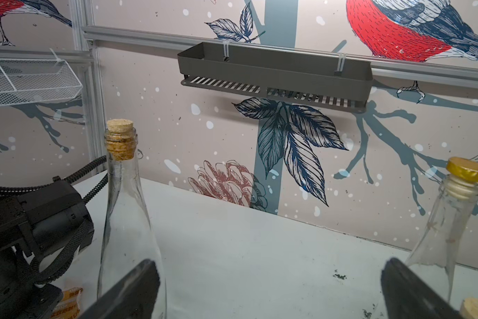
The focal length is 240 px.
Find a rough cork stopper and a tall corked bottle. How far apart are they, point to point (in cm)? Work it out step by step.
Rough cork stopper: pixel (120, 135), depth ≈ 22.7 cm
Tall corked bottle: pixel (129, 239), depth ≈ 25.5 cm
Offset in the image plane ≈ 10.6 cm
Depth offset = 25.5 − 22.7 = 2.8 cm
Straight-line distance = √(offset in the image plane² + depth offset²) = √(10.6² + 2.8²) = 11.0 cm
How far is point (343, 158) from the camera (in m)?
0.627
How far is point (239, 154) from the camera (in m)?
0.704
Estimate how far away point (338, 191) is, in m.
0.651
